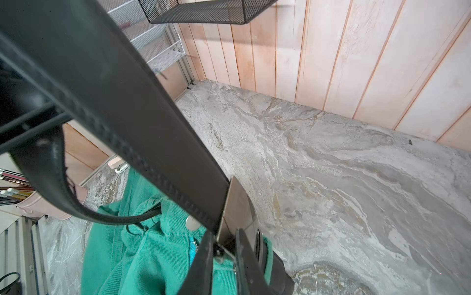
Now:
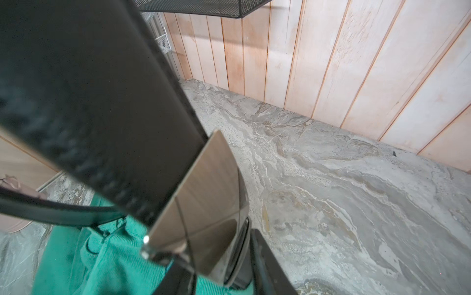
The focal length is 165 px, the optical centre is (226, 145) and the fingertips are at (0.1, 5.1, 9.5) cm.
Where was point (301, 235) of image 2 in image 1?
[311, 221]
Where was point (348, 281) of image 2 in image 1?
[356, 263]
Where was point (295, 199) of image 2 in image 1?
[306, 189]
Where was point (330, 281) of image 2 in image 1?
[338, 263]
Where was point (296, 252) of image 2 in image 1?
[305, 237]
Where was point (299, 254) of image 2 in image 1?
[309, 239]
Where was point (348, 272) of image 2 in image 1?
[356, 256]
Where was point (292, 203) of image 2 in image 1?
[302, 192]
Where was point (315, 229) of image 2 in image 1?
[324, 216]
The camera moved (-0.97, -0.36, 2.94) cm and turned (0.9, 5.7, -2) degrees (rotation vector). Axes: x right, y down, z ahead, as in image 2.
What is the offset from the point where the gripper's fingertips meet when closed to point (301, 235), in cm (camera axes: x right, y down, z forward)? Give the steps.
In image 1: (311, 221)
Lens distortion: small
Corrected for the turn = (311, 221) rotated by (-0.9, -5.7, 2) degrees = (289, 223)
Parallax in x = 289 - 301 = -12 px
Pixels from centre = 289 - 226 = 63 px
Depth = (focal length · move right - pixels from centre · move ahead) / parallax = (165 · (-0.97) - 63 · 2.94) / (-12) = (-160.05 - 185.22) / (-12) = -345.27 / (-12) = 28.8 cm
Right of the camera ≈ 13.3 cm
Down from the camera ≈ 14.7 cm
From the fingertips = (right, down, depth) - fingertips = (13.3, 14.7, 28.8) - (0.1, 5.1, 9.5) = (13.2, 9.6, 19.3) cm
Would closing now pinch that exact spot? no
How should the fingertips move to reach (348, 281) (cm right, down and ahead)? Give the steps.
In image 1: (356, 263)
Lens distortion: small
Corrected for the turn = (356, 263) rotated by (-0.9, -5.7, 2) degrees = (329, 263)
Parallax in x = 329 - 348 = -19 px
Pixels from centre = 329 - 226 = 103 px
Depth = (focal length · move right - pixels from centre · move ahead) / parallax = (165 · (-0.97) - 103 · 2.94) / (-19) = (-160.05 - 302.82) / (-19) = -462.87 / (-19) = 24.4 cm
Right of the camera ≈ 18.3 cm
Down from the camera ≈ 18.8 cm
From the fingertips = (right, down, depth) - fingertips = (18.3, 18.8, 24.4) - (0.1, 5.1, 9.5) = (18.2, 13.7, 14.9) cm
Would closing now pinch that exact spot? no
